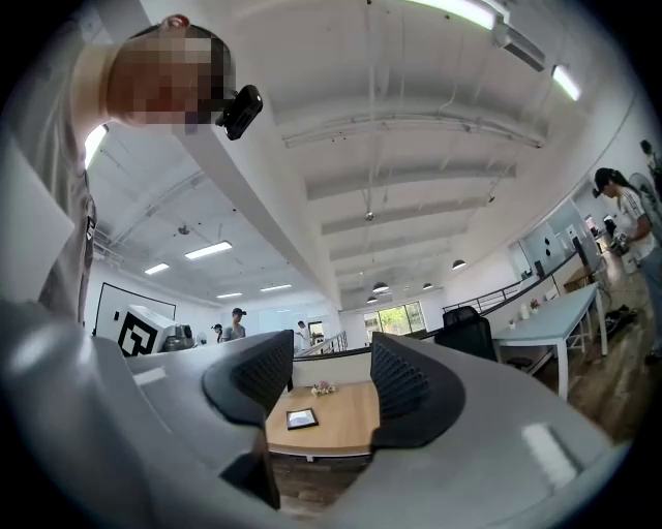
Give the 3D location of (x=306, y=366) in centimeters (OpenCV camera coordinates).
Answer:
(-21.3, 93.0, 124.9)

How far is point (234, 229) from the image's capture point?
3569 millimetres

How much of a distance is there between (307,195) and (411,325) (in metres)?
6.41

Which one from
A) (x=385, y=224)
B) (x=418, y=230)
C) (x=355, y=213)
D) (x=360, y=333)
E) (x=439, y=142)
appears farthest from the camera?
(x=360, y=333)

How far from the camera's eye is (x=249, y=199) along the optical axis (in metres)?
1.10

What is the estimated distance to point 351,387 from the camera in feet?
3.40

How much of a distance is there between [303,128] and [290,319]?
19.614 ft

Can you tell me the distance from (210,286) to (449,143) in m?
9.24

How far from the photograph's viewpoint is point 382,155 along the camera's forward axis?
2407mm

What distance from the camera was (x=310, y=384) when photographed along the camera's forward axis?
1.17 m

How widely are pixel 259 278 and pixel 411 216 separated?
20.193 ft

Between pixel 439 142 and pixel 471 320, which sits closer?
pixel 471 320

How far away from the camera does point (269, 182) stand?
1332 mm

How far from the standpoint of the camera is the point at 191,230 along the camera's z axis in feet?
10.46

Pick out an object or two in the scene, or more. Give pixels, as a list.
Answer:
- table (340, 417)

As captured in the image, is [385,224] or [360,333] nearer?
[385,224]

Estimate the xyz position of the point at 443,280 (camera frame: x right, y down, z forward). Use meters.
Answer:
(5.179, 0.809, 6.261)

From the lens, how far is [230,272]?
563.3cm
